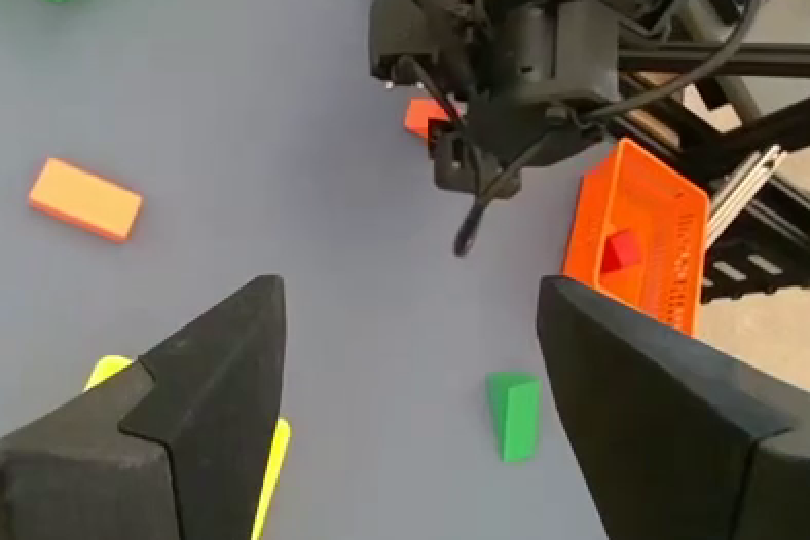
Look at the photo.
Please give the horizontal and the vertical move that line up the jaws with the green cube at 512,387. Report lengths in inches.
right by 4.4 and down by 10.1

find the forward offset of the green cube at 512,387 from the fingertips along the gripper's axis
Report lengths in inches.
12.8

